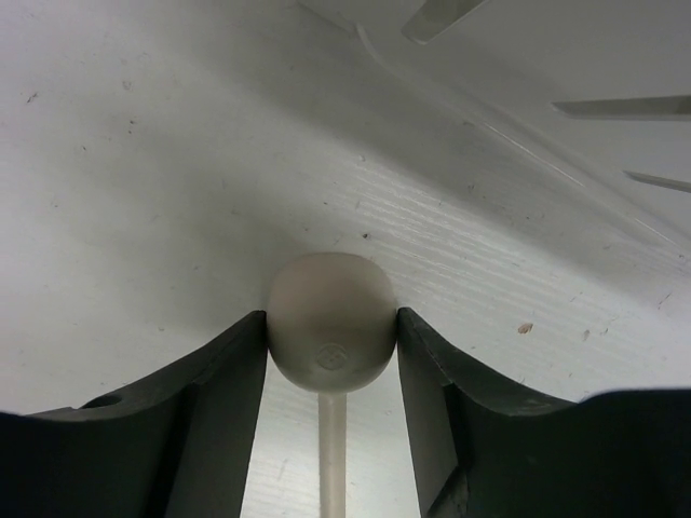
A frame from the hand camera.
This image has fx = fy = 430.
<question>Order point x=203, y=381 and point x=385, y=357 by distance to the camera: which is closest? Reply in plain English.</question>
<answer>Point x=203, y=381 is closer.</answer>
<question>Order point x=505, y=226 and point x=186, y=403 by distance to the camera: which is closest? Reply in plain English.</question>
<answer>Point x=186, y=403 is closer.</answer>
<question>Order point x=92, y=151 and point x=388, y=491 by distance to the camera: which is closest? Reply in plain English.</question>
<answer>Point x=92, y=151 is closer.</answer>
<question>If you stretched a string from point x=203, y=381 straight to point x=186, y=403, how long would it be, in centimeters? Reply in plain English.</question>
<answer>roughly 1.0 cm</answer>
<question>Estimate the real-world distance between point x=326, y=149 and point x=388, y=491. Measure in centimeters. Reply in plain English.</question>
<answer>Looks like 14.7 cm.</answer>
